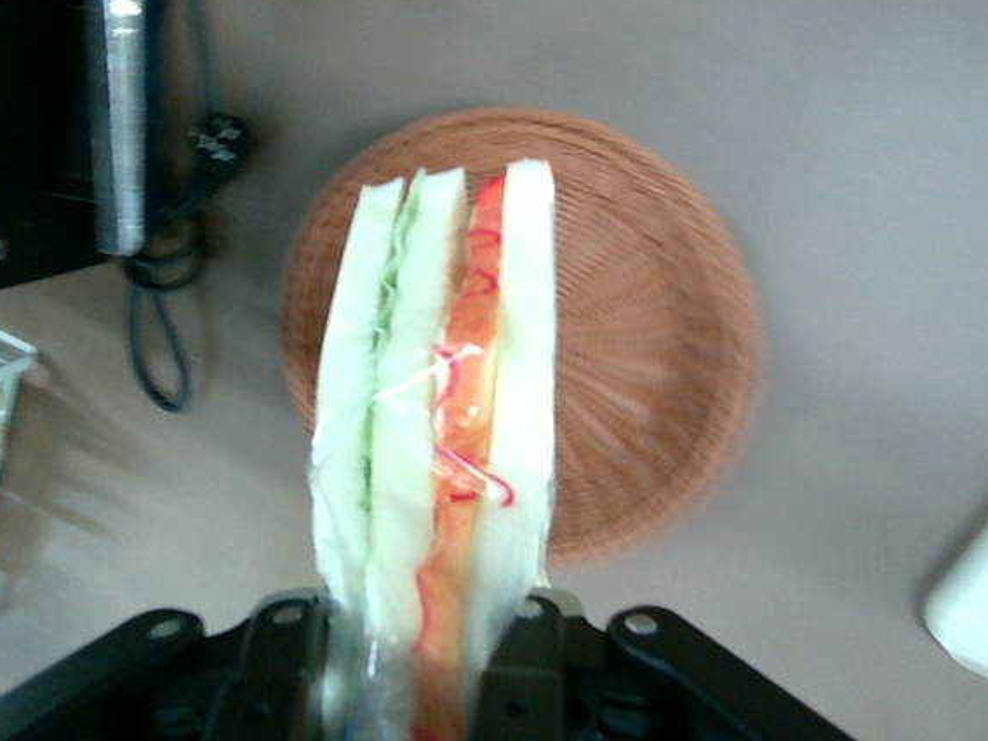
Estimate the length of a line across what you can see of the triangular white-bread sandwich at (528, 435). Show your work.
Real size ≈ 1.1 cm
Opposite edges: (493, 433), (553, 438)
Size in pixels = sqrt((553 - 493)^2 + (438 - 433)^2) = 60 px
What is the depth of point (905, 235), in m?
0.407
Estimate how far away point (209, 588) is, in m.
0.586
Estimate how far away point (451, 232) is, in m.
0.137
